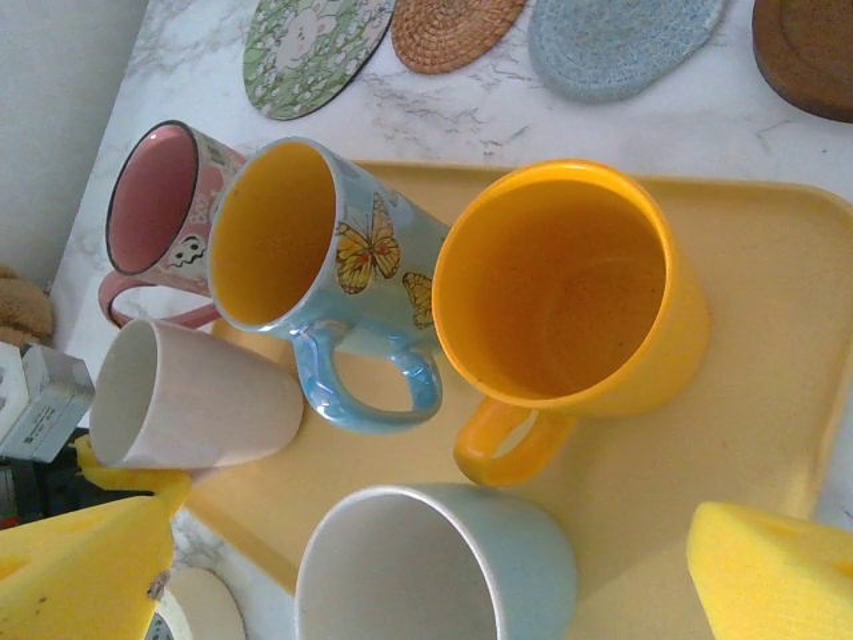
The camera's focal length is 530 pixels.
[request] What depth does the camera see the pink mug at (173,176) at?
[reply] 307 millimeters.
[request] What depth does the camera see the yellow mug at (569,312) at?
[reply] 252 millimeters.
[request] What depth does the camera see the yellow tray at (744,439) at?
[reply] 208 millimeters.
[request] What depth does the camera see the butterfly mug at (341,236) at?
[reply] 199 millimeters.
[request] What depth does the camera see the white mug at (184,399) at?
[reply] 267 millimeters.
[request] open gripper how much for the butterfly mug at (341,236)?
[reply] 85 millimeters.
